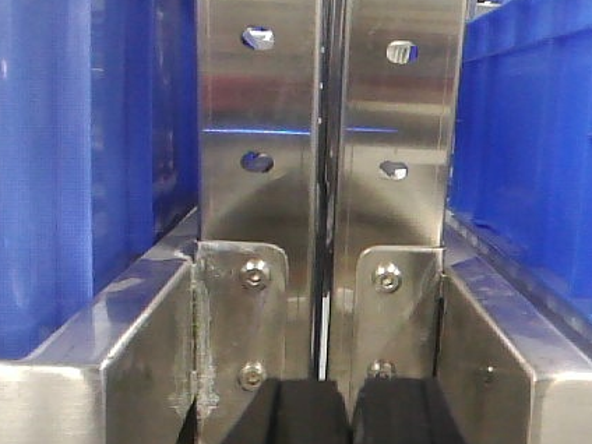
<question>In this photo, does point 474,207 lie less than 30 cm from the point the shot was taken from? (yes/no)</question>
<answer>no</answer>
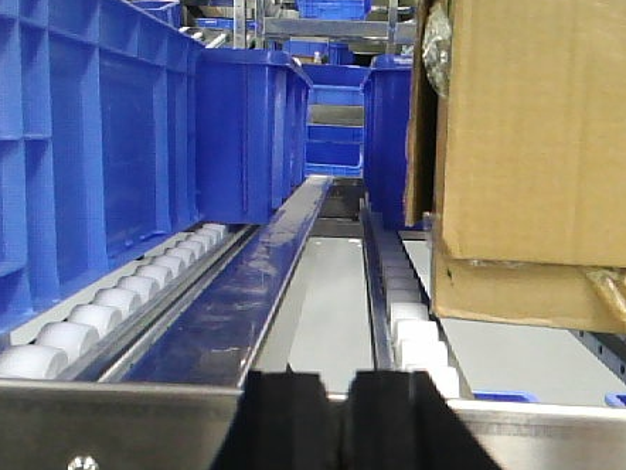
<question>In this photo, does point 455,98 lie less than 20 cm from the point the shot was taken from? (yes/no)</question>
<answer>no</answer>
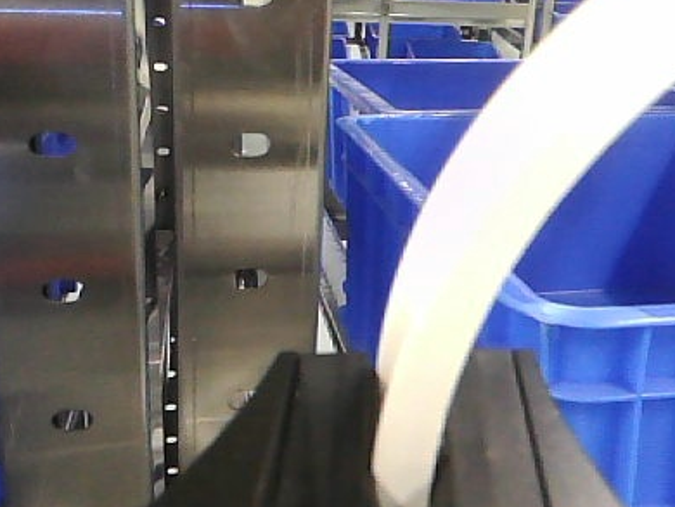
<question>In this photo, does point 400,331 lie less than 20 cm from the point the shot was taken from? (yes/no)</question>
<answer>yes</answer>
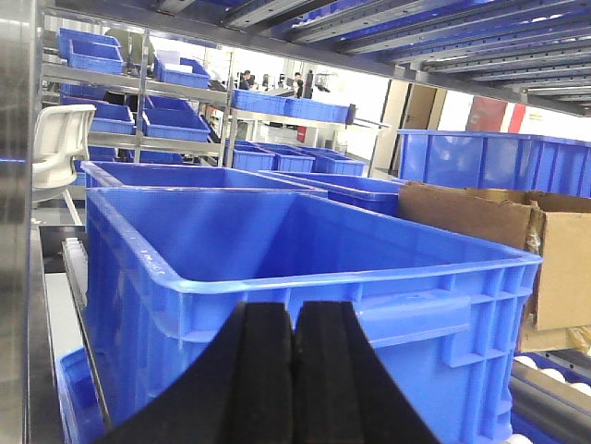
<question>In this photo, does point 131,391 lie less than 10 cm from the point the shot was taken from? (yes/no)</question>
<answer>no</answer>
